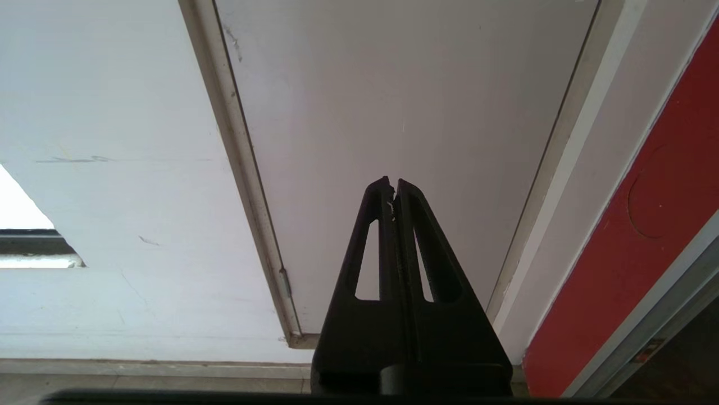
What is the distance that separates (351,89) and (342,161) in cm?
13.5

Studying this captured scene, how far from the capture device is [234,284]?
2.748ft

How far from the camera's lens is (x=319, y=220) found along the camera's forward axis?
2.427 ft

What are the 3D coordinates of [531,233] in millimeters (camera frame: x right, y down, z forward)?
(347, 54, 738)

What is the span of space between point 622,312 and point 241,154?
2.291ft

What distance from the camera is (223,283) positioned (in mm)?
835

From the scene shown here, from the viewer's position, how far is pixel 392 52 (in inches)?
20.39

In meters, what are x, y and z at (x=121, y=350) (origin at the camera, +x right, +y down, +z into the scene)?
(-0.712, 0.426, 1.067)

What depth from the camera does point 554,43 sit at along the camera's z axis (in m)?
0.51

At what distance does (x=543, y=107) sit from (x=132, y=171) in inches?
27.33

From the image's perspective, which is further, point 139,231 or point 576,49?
point 139,231

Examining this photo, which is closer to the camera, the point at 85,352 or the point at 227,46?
the point at 227,46

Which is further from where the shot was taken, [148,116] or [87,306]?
[87,306]

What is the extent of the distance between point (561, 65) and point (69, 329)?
1318mm

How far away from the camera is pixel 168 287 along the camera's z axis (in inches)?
33.44

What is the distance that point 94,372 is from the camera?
1132 millimetres

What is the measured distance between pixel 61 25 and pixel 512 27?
60.1 cm

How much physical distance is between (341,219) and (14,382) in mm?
1251

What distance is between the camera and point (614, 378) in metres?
0.69

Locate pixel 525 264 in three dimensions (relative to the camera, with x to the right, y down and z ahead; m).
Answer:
(0.353, 0.123, 0.777)

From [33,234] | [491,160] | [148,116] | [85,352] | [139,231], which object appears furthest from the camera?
[85,352]

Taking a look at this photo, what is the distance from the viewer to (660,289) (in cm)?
52.0

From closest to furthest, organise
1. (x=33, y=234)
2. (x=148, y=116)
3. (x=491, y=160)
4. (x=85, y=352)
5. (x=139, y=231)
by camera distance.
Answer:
(x=148, y=116)
(x=491, y=160)
(x=139, y=231)
(x=33, y=234)
(x=85, y=352)
